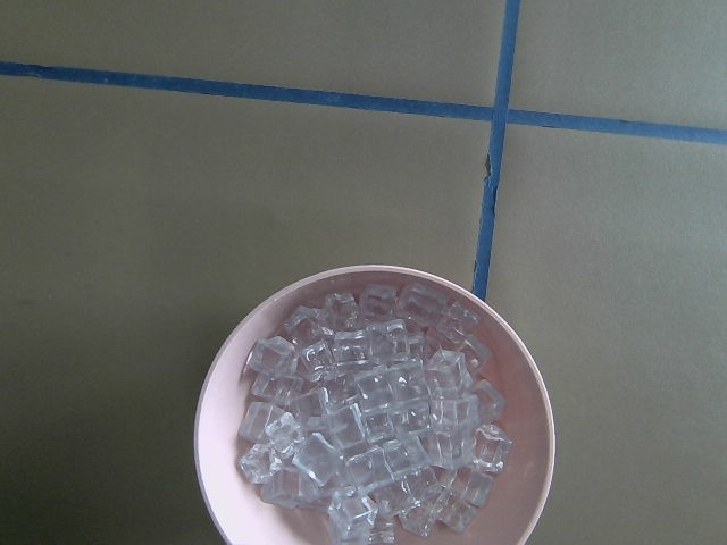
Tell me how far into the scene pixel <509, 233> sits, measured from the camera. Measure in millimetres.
About 386mm.
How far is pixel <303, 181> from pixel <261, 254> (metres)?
The distance is about 0.063m.
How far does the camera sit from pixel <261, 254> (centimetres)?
Maybe 39.1cm.
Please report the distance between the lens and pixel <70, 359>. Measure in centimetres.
Depth: 39.7cm.
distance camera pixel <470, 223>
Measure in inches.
Approximately 15.2in.
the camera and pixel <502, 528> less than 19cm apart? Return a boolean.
false
